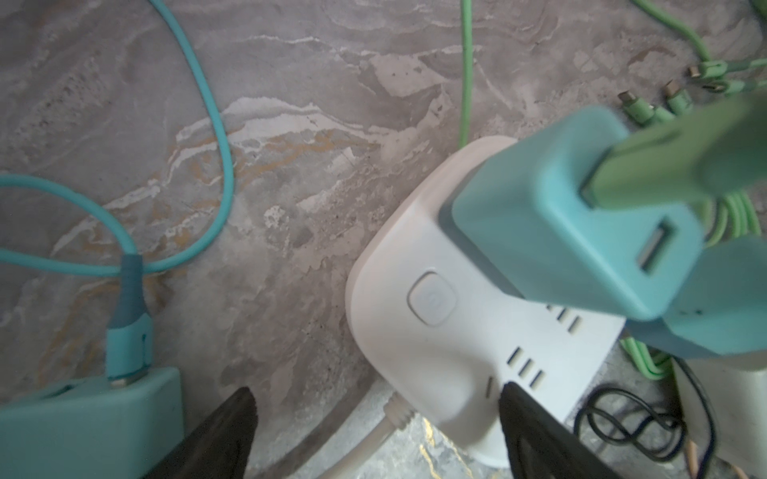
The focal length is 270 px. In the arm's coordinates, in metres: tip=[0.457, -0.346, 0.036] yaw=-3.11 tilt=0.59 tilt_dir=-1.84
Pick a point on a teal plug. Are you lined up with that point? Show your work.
Teal plug: at (572, 232)
Where the gripper would land: (363, 374)
Error right in the image ≈ 0.028 m
Error up in the image ≈ 0.049 m
Image right, in the arm's axes = (cos(yaw), sin(yaw)) = (cos(-3.11), sin(-3.11)) = (-1.000, -0.032)
Image up, in the arm's axes = (-sin(yaw), cos(yaw)) = (0.032, -1.000)
Move = error right · image right + error up · image up = 0.028 · (-1.000, -0.032) + 0.049 · (0.032, -1.000) = (-0.026, -0.050) m
Target = tip + move = (0.457, -0.346) + (-0.026, -0.050) = (0.431, -0.396) m
Length of the move = √((-0.026)² + (-0.050)²) = 0.056 m
Lined up (within 0.02 m)? 0.056 ≥ 0.02, so no
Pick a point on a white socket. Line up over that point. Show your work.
White socket: at (435, 332)
Where the gripper would land: (363, 374)
Error right in the image ≈ 0.021 m
Error up in the image ≈ 0.022 m
Image right, in the arm's axes = (cos(yaw), sin(yaw)) = (cos(-3.11), sin(-3.11)) = (-1.000, -0.032)
Image up, in the arm's axes = (-sin(yaw), cos(yaw)) = (0.032, -1.000)
Move = error right · image right + error up · image up = 0.021 · (-1.000, -0.032) + 0.022 · (0.032, -1.000) = (-0.020, -0.023) m
Target = tip + move = (0.457, -0.346) + (-0.020, -0.023) = (0.437, -0.369) m
Length of the move = √((-0.020)² + (-0.023)²) = 0.030 m
Already lined up (within 0.02 m)? 0.030 ≥ 0.02, so no
